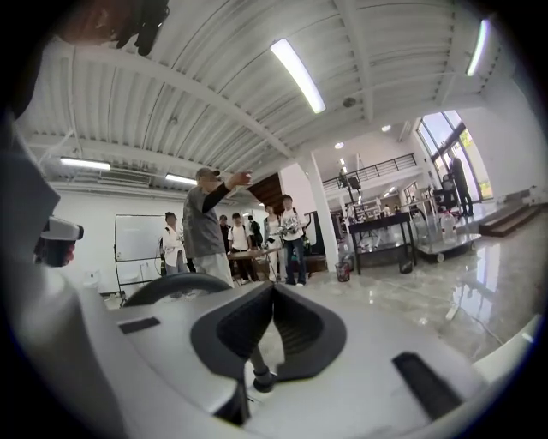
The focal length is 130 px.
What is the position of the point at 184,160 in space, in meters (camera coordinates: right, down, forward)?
(-2.000, -1.272, 2.432)

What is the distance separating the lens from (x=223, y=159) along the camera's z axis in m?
2.884

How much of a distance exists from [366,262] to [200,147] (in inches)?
162.47

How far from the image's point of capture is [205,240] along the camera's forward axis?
1.001m

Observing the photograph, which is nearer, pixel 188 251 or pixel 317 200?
pixel 188 251

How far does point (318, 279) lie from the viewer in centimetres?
212.7

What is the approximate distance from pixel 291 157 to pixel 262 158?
0.756m

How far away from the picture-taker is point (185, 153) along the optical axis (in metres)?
2.300

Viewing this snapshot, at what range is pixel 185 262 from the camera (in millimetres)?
2004

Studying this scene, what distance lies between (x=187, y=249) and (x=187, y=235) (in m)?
0.129

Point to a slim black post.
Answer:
[256, 363]

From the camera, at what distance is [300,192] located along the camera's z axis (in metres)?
4.011

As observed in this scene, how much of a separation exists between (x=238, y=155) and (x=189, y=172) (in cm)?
144.2

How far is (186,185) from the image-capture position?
141.25 inches

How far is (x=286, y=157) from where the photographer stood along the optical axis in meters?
3.053

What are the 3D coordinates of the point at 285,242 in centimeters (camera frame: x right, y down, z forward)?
(22.1, 44.1, 219.2)

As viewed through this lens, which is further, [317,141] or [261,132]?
[317,141]

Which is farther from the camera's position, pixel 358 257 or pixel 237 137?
pixel 237 137
